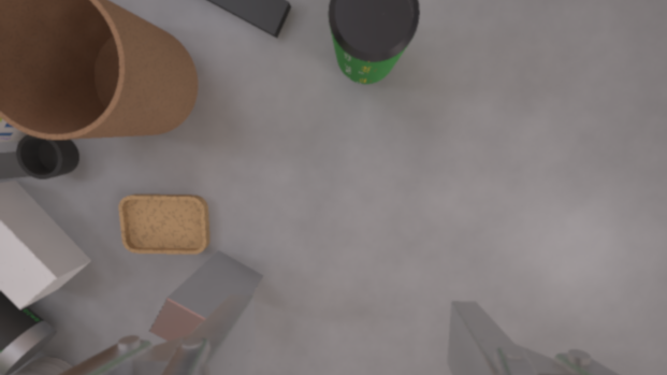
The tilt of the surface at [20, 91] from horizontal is 90°.
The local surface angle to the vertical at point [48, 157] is 90°.
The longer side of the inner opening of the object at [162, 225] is 0.074 meters.
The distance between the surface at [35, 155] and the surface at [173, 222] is 0.136 meters.
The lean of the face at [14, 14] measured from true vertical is 0°.
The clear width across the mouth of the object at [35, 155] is 0.033 meters.
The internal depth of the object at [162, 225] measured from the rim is 0.008 meters.
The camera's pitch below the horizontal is 82°.
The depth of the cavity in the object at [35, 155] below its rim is 0.020 meters.
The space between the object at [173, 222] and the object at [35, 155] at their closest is 0.053 meters.
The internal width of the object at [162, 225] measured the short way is 0.049 meters.
